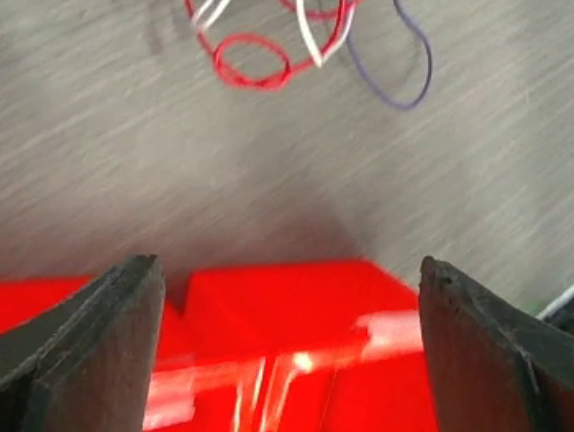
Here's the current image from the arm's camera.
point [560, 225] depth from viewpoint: 42 centimetres
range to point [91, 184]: 23 centimetres
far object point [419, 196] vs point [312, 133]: point [419, 196]
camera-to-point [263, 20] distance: 24 centimetres
